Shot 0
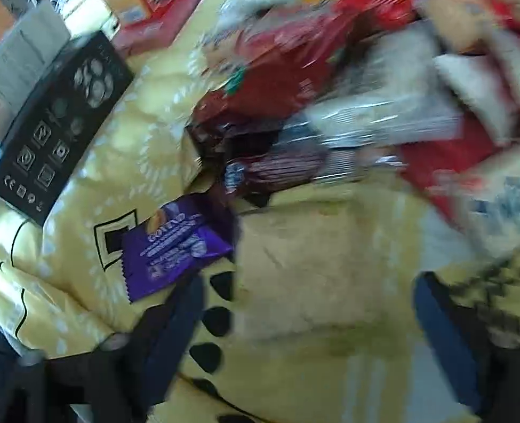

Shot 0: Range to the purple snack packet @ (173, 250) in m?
0.17 m.
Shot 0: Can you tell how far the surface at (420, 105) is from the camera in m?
0.11 m.
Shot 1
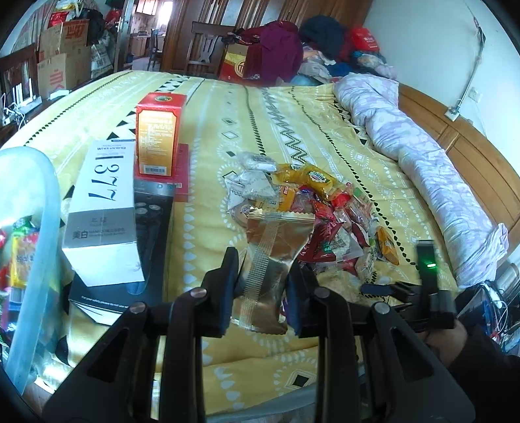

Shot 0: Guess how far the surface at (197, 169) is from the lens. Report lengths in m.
0.19 m.
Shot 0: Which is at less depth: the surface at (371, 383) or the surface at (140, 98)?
The surface at (371, 383).
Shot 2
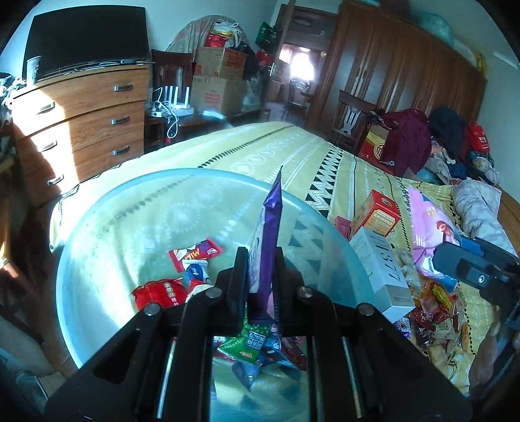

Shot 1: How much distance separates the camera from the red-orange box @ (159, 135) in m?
0.28 m.
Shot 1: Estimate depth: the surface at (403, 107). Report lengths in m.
0.95 m.
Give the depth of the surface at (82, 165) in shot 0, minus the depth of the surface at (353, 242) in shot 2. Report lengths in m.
-0.04 m.
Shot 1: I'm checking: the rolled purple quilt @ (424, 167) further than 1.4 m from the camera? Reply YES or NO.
NO.
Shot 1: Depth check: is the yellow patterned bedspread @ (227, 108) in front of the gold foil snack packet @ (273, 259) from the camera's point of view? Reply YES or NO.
NO.
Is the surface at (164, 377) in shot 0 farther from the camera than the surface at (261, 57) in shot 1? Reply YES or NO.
NO.
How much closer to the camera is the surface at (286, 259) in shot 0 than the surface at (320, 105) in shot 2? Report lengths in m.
1.72 m.
